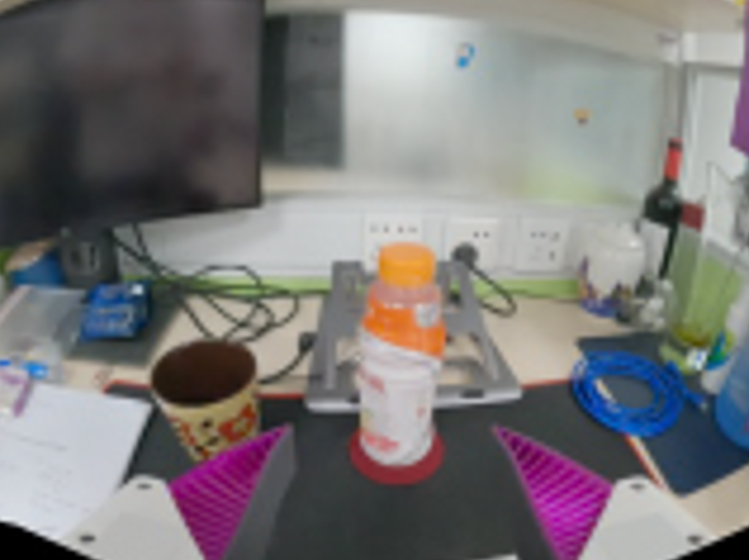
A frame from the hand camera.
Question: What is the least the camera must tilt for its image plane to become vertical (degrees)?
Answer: 27°.

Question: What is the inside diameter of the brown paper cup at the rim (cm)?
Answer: 9 cm.

